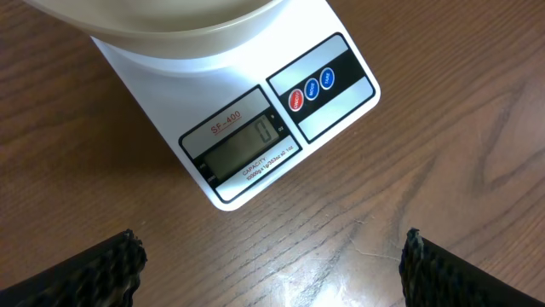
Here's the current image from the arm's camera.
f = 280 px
Q: Lining up with the white scale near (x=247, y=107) — what's the left/right and up/down move for the gripper?
A: 1.8 cm left, 1.7 cm up
Q: How far are you from the display? Measure from the fingertips.
A: Roughly 10.8 cm
Q: Along the approach direction, how far must the gripper still advance to reach the white scale?
A: Roughly 11.4 cm
